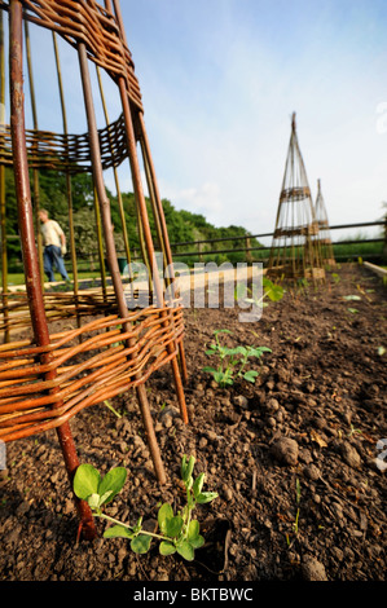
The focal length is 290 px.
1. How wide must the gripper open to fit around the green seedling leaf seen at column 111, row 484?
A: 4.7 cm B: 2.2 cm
B
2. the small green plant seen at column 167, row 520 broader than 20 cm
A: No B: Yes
A
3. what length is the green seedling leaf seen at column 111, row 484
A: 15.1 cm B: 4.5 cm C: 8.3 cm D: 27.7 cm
B
